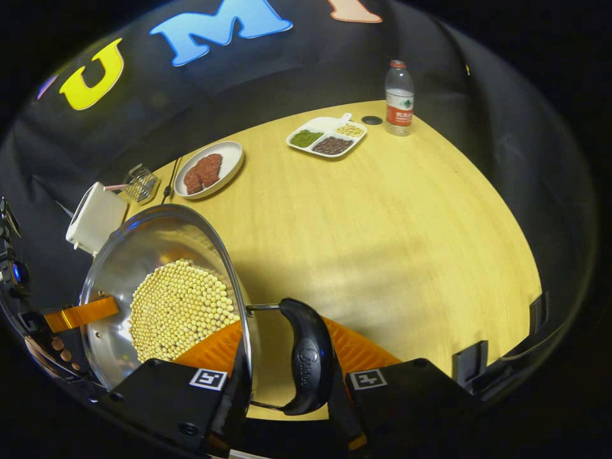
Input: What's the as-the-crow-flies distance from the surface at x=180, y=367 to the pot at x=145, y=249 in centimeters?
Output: 20.3 centimeters
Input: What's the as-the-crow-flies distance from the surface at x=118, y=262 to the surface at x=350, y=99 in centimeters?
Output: 74.1 centimeters
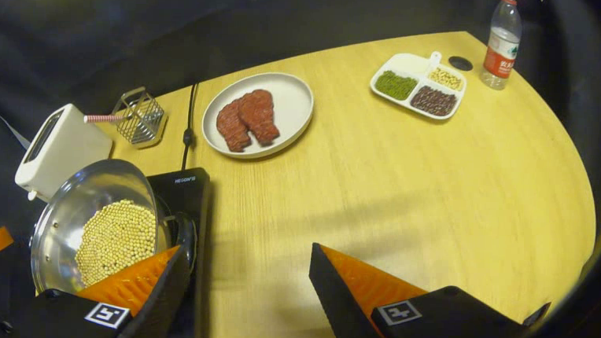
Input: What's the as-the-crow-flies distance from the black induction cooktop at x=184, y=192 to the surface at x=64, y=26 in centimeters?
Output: 57.1 centimeters
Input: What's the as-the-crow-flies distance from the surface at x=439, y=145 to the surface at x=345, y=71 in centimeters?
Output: 25.7 centimeters
